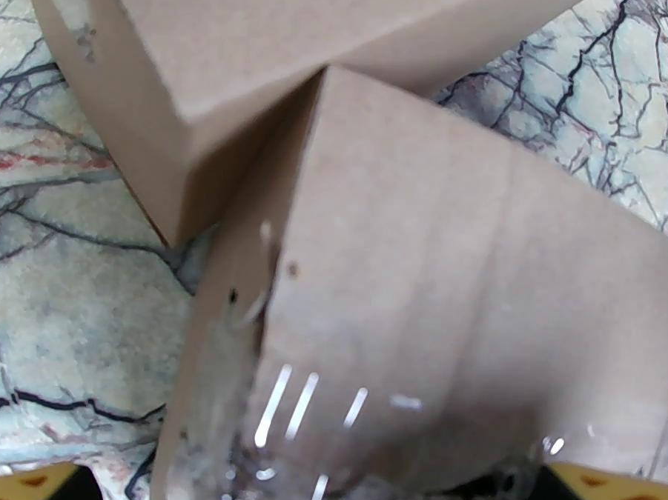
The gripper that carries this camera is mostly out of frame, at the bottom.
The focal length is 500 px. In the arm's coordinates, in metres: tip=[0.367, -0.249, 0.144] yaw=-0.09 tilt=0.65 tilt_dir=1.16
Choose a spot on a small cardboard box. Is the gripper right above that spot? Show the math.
Small cardboard box: at (184, 10)
Spot straight below the gripper: (289, 483)
Error right in the image ≈ -0.024 m
Error up in the image ≈ 0.076 m
Image right, in the arm's axes = (cos(yaw), sin(yaw)) = (cos(-0.09), sin(-0.09)) = (0.996, -0.090)
Image up, in the arm's axes = (-sin(yaw), cos(yaw)) = (0.090, 0.996)
Move = error right * image right + error up * image up = -0.024 * (0.996, -0.090) + 0.076 * (0.090, 0.996) = (-0.017, 0.078) m
New position = tip + move = (0.367, -0.249) + (-0.017, 0.078) = (0.350, -0.171) m
Length of the move = sqrt((-0.017)^2 + 0.078^2) = 0.080 m
Lined up (within 0.02 m)? 0.080 >= 0.02, so no
